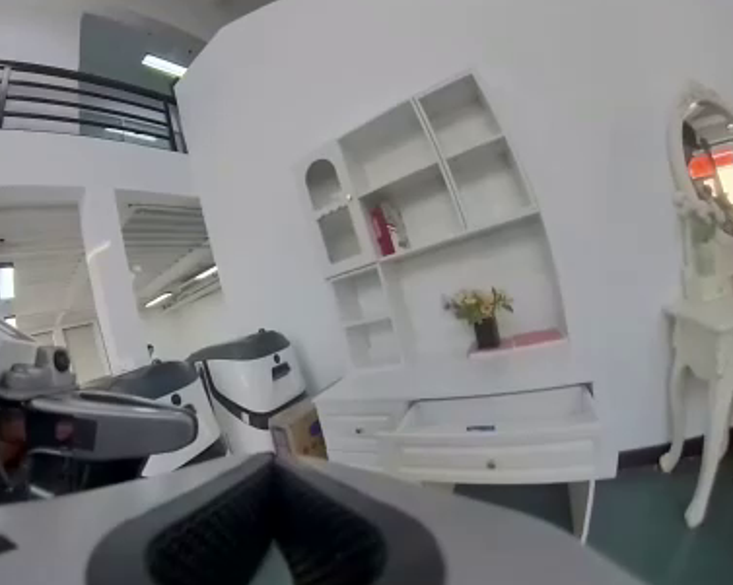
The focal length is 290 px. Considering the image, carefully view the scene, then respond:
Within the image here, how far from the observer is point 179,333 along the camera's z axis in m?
5.17

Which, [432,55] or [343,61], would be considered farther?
[343,61]

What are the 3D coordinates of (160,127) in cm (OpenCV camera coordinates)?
(-182.2, -162.6, 213.6)

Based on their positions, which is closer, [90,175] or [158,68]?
[90,175]

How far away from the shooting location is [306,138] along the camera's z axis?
1692 mm

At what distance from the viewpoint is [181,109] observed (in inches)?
85.19

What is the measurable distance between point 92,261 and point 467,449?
2133 millimetres

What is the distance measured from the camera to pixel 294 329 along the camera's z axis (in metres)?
1.89

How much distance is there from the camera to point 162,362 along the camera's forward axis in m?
1.00

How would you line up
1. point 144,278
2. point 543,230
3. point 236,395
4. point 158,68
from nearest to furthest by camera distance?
point 543,230 < point 236,395 < point 158,68 < point 144,278

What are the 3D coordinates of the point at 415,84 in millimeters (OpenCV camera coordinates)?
(297, -1065, 1408)

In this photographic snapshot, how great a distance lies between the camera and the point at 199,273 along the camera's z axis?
4.52m

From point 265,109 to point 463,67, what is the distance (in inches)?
49.81

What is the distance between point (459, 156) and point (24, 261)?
384.1 cm

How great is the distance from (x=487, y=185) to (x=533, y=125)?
0.35 metres

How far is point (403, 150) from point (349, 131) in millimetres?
315

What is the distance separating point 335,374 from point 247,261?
101.8 cm

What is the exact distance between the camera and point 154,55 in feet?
9.83

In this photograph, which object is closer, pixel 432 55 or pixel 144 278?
pixel 432 55

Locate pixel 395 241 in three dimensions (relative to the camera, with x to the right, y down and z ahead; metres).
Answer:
(0.139, -0.235, 1.400)

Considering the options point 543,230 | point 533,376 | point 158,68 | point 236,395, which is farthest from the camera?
point 158,68

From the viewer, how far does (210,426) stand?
43.61 inches

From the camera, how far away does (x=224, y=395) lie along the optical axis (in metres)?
1.33
